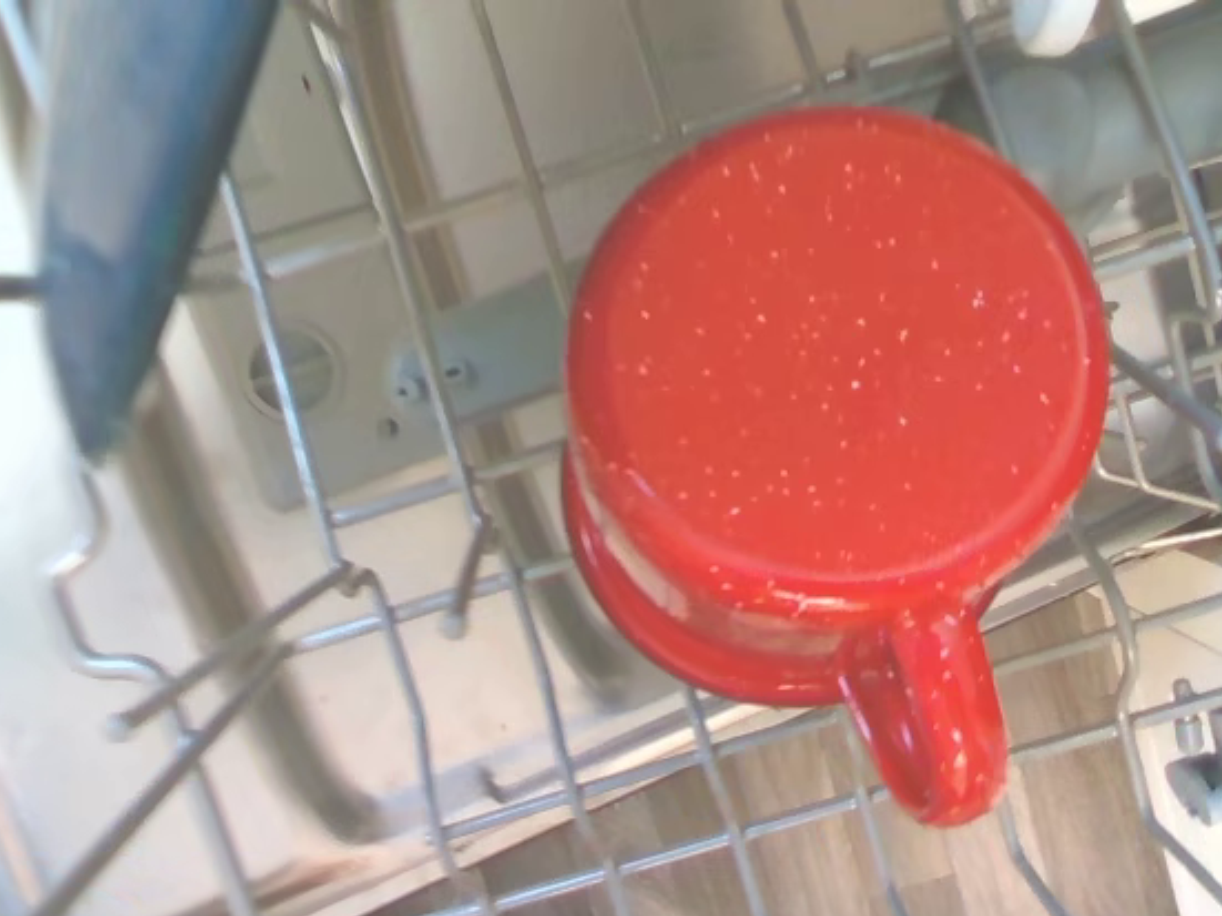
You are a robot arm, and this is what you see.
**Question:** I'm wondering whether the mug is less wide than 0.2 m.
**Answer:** yes

